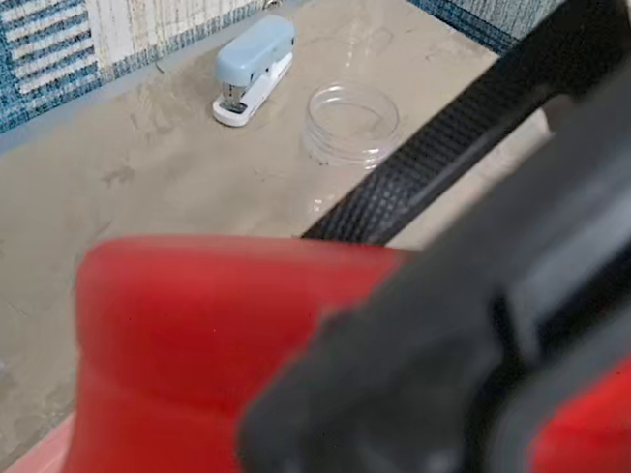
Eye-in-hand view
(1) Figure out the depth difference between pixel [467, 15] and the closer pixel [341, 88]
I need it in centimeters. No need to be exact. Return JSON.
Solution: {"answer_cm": 17}
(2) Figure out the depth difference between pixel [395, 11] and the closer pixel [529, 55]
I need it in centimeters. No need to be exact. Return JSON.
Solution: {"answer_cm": 56}
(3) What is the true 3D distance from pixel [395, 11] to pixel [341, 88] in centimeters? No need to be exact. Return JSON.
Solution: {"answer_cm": 14}
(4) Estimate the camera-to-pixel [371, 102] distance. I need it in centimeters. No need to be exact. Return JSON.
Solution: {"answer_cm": 56}
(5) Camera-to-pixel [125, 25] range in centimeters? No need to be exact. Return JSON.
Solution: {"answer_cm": 56}
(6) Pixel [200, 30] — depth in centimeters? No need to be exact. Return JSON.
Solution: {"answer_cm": 63}
